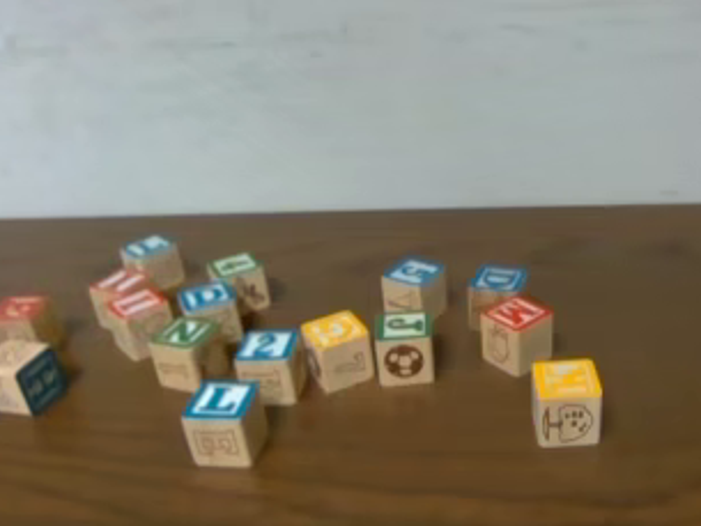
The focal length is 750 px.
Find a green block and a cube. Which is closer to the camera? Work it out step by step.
Green block: at (403, 325), depth ≈ 40.7 cm
Cube: at (224, 423), depth ≈ 34.7 cm
Compare the depths: 34.7 < 40.7
Answer: cube
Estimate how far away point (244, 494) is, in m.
0.345
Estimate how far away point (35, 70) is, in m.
0.595
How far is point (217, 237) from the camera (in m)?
0.604
